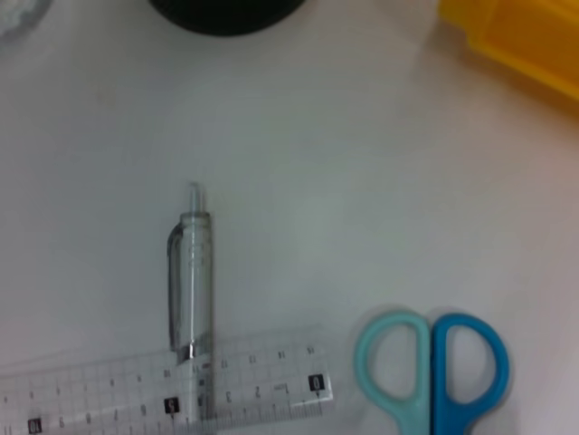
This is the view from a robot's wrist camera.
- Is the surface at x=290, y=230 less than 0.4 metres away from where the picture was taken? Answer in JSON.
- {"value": true}
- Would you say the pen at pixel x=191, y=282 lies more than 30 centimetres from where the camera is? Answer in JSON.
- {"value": false}
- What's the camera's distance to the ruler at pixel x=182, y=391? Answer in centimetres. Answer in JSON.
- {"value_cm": 19.1}
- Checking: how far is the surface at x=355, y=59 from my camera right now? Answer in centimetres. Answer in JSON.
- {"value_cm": 21.3}
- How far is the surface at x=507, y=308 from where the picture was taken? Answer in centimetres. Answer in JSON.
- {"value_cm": 19.8}
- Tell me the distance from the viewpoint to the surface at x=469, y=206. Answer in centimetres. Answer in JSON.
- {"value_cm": 20.3}
